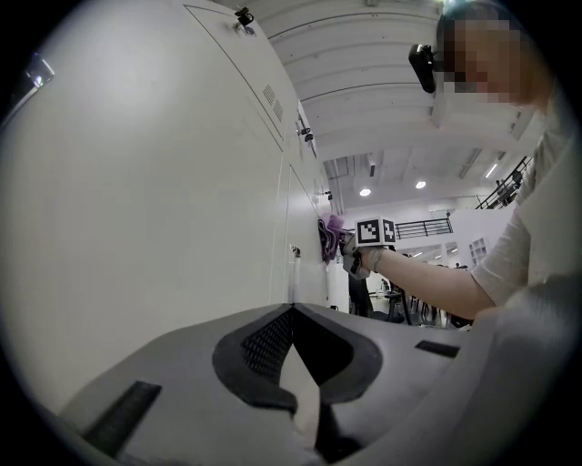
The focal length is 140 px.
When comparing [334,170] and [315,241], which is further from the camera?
[334,170]

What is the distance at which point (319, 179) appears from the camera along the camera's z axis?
0.55 metres

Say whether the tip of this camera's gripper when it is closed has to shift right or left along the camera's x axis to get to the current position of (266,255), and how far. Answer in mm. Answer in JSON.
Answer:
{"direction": "left", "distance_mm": 34}

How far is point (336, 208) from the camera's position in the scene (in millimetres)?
6490

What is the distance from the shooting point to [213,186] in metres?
0.09

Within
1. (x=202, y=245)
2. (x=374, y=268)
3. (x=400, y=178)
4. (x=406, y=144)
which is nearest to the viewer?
(x=202, y=245)

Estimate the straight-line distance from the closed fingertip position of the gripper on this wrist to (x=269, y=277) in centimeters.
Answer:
4.3

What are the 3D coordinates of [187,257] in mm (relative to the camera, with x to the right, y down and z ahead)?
(-58, 14, 66)

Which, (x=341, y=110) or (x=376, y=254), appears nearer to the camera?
(x=376, y=254)

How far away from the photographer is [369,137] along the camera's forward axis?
1329 millimetres

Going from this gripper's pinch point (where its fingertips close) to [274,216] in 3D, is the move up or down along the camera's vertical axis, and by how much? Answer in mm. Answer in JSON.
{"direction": "up", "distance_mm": 74}

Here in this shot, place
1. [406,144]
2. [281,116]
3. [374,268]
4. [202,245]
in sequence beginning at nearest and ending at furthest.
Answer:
1. [202,245]
2. [281,116]
3. [374,268]
4. [406,144]

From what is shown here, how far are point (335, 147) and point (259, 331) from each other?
1.84 meters

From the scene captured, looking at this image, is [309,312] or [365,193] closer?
[309,312]

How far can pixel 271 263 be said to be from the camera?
14.6 centimetres

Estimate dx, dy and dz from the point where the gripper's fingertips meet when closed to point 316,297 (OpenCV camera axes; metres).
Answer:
(0.048, 0.095, 0.187)

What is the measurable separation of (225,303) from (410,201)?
25.000 feet

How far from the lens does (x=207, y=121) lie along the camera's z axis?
7.9cm

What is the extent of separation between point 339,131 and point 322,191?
1523mm

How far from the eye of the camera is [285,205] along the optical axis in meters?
0.20

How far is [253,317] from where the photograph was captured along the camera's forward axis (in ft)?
0.26

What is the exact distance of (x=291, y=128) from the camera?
0.908 feet

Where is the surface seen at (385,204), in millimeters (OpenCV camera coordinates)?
(4295, -1319, 5537)

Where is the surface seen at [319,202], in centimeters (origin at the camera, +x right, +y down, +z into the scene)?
(9.9, -10.8, 47.4)

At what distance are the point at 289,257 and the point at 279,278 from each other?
0.134 ft

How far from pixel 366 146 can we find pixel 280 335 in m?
1.90

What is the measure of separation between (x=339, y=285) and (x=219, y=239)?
0.75 meters
